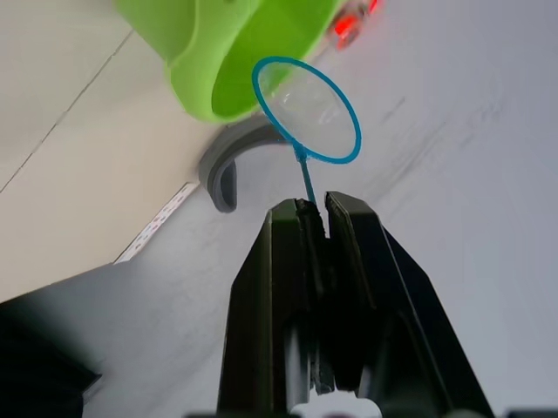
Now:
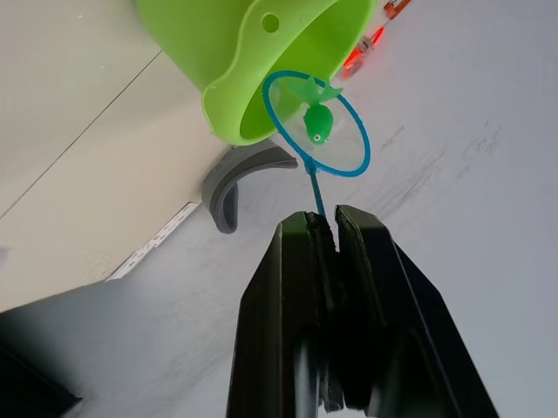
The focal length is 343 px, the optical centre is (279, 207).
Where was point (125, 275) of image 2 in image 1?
[133, 257]
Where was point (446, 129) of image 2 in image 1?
[449, 98]
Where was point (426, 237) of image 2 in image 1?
[429, 209]
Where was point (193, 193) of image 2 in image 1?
[190, 174]
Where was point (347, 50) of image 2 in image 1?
[319, 23]
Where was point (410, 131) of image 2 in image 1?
[410, 101]
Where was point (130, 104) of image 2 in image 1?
[110, 90]
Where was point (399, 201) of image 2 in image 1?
[401, 174]
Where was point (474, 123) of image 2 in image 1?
[478, 90]
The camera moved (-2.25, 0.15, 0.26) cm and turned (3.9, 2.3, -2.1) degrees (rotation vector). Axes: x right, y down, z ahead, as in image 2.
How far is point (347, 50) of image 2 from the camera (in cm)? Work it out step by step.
In image 1: (319, 23)
Lens distortion: small
With the camera's turn undone = (319, 23) rotated by (-3.9, -2.3, 2.1) degrees = (310, 54)
Shift in x = 310 - 347 = -37 px
Pixels from centre = 310 - 279 = 31 px
Depth = (focal length * move right - pixels from centre * move ahead) / shift = (343 * (-2.25) - 31 * 0.26) / (-37) = (-771.75 - 8.06) / (-37) = -779.81 / (-37) = 21.1 cm
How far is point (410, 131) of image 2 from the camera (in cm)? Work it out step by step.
In image 1: (410, 101)
Lens distortion: small
With the camera's turn undone = (410, 101) rotated by (-3.9, -2.3, 2.1) degrees = (396, 132)
Shift in x = 396 - 410 = -14 px
Pixels from centre = 396 - 279 = 117 px
Depth = (focal length * move right - pixels from centre * move ahead) / shift = (343 * (-2.25) - 117 * 0.26) / (-14) = (-771.75 - 30.42) / (-14) = -802.17 / (-14) = 57.3 cm
